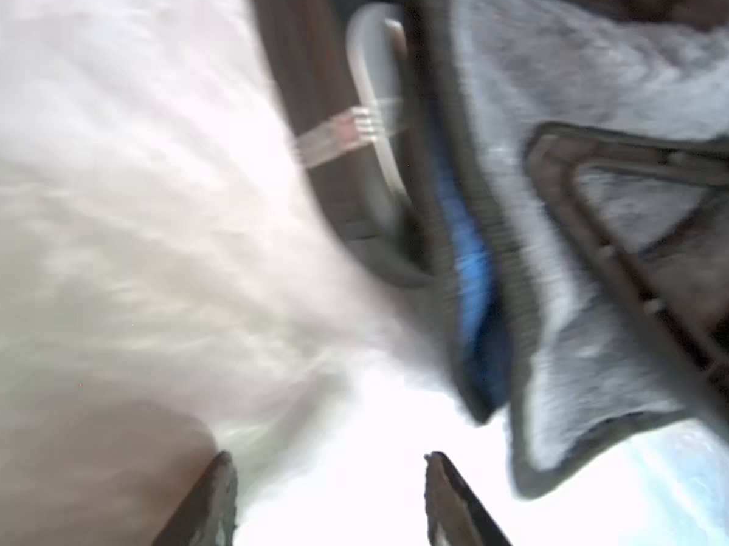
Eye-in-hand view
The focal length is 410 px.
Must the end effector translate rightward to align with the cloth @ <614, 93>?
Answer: yes
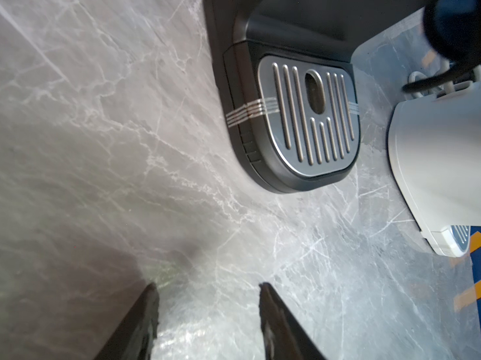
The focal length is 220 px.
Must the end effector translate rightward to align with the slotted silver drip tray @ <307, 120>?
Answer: yes
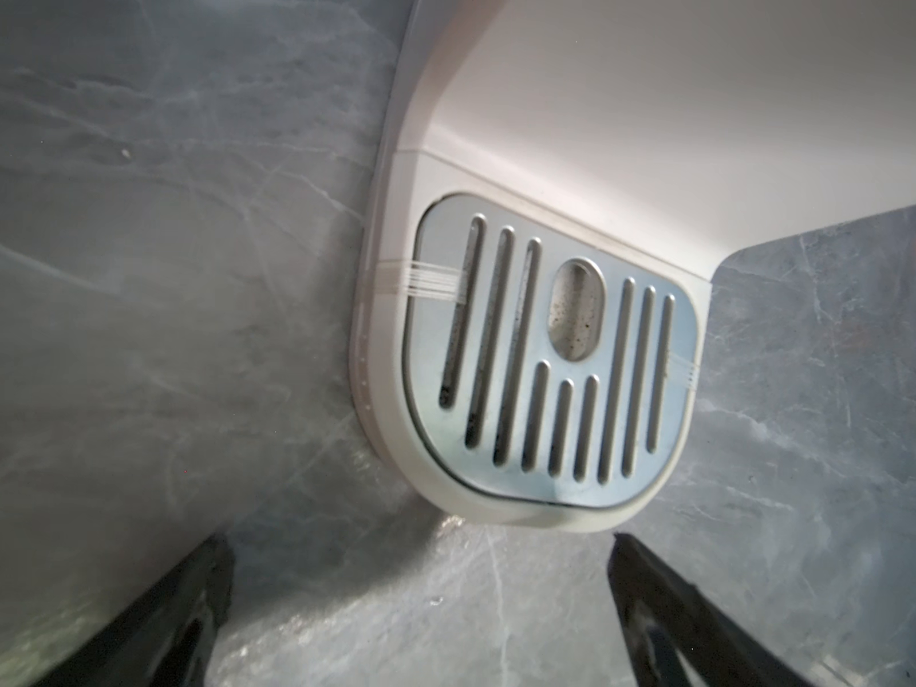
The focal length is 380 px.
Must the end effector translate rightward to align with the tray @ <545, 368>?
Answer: yes
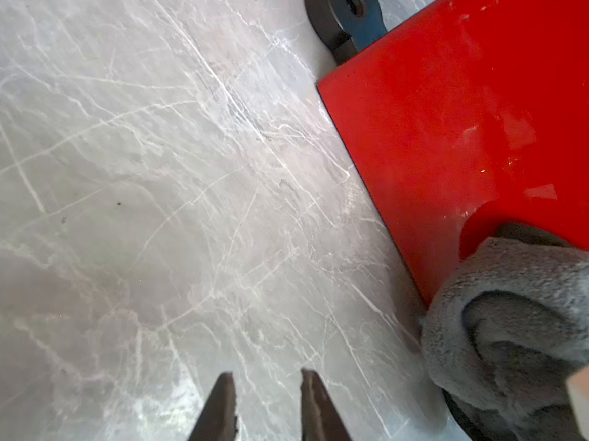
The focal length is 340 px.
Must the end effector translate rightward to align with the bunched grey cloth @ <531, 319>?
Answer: yes
